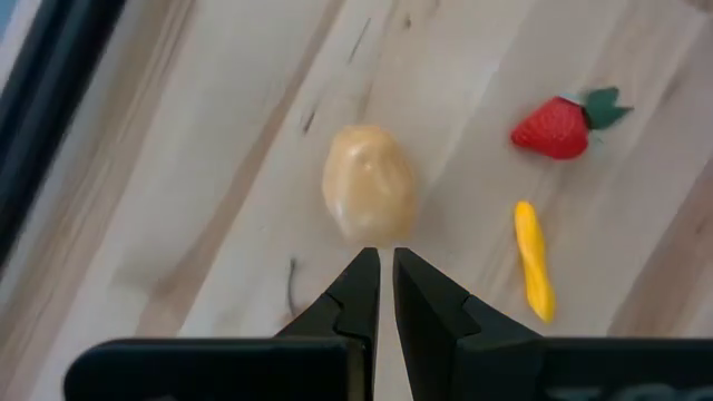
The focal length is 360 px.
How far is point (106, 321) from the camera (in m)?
0.20
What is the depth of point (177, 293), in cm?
19.8
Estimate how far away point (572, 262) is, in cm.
20.7
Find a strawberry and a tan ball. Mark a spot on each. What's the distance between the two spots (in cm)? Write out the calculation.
Strawberry: at (553, 126), depth ≈ 17.7 cm
Tan ball: at (370, 199), depth ≈ 19.3 cm
Gap in the image plane ≈ 9.7 cm
Depth gap = 19.3 - 17.7 = 1.6 cm
Distance = sqrt(gap in the image plane^2 + depth gap^2) = sqrt(9.7^2 + 1.6^2) = 9.8 cm
